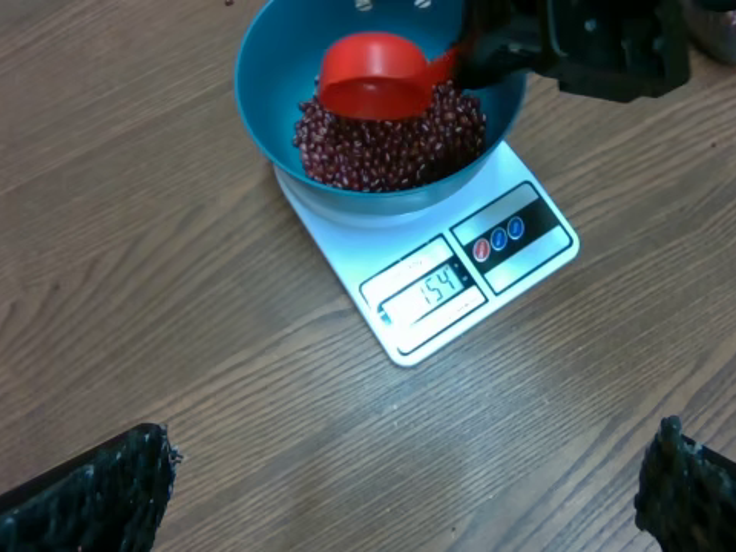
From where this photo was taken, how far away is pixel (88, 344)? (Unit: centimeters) approx. 36 cm
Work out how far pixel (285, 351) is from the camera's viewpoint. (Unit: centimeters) approx. 34 cm
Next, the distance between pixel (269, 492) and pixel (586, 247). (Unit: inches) approx. 11 in
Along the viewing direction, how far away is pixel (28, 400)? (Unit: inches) approx. 14 in
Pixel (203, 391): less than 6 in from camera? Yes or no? no
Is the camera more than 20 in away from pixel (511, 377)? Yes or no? no
